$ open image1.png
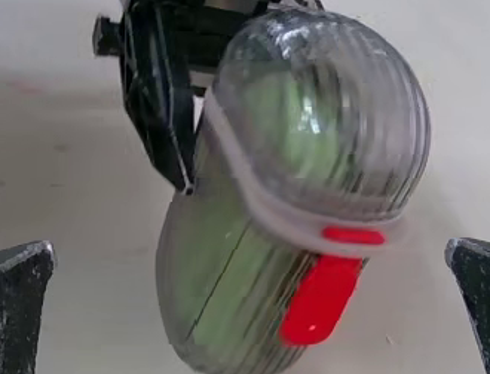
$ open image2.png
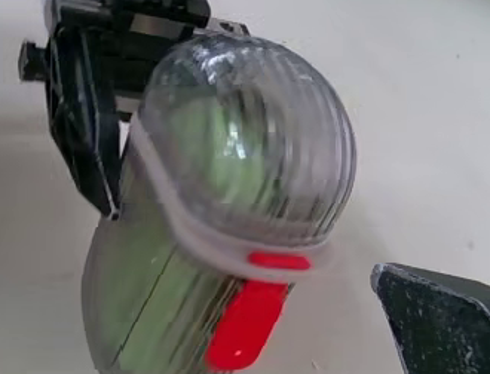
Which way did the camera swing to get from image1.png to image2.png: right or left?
Right
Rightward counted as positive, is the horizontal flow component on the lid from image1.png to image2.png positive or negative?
Negative
